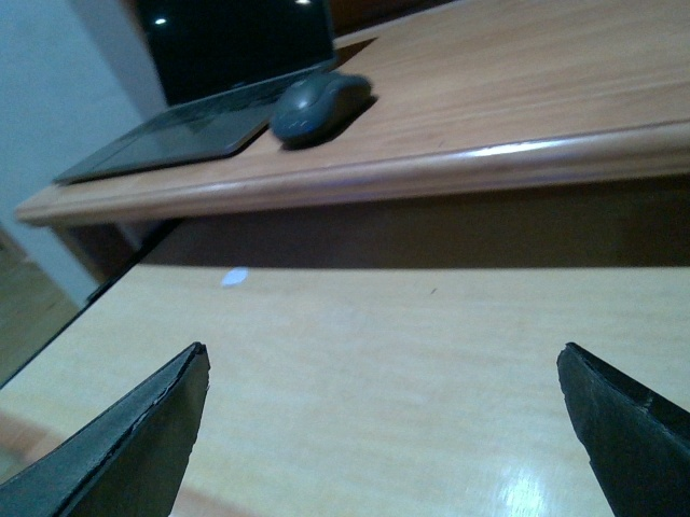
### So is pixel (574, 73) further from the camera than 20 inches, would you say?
No

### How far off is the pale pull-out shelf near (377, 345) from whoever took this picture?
About 10.7 inches

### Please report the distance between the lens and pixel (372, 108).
About 13.8 inches

